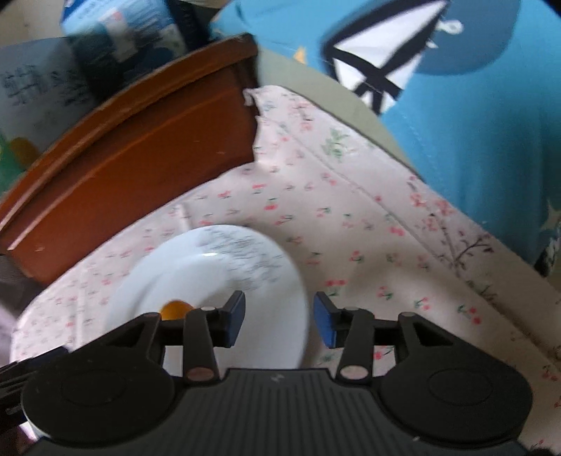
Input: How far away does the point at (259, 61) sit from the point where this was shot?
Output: 25.0 centimeters
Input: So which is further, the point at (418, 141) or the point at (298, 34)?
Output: the point at (298, 34)
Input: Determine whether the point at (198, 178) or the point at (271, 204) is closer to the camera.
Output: the point at (271, 204)
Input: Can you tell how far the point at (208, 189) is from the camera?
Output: 32.4 centimeters
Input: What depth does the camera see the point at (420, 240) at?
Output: 14.6 centimeters
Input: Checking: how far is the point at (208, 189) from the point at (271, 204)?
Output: 9.6 centimeters
